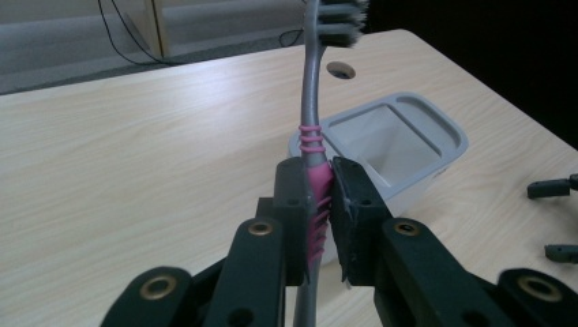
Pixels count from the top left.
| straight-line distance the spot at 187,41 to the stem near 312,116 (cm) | 168 |
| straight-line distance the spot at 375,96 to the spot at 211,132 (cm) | 26 |
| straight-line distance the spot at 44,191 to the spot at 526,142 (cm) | 61 |
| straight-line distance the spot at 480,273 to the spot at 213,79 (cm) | 39 |
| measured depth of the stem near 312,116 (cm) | 11 |
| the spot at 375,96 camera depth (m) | 0.45 |
